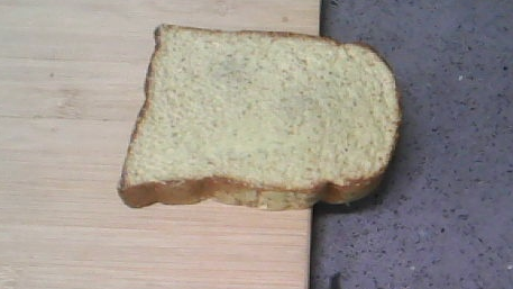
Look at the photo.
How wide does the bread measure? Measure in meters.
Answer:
0.138
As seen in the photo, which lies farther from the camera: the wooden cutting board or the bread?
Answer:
wooden cutting board
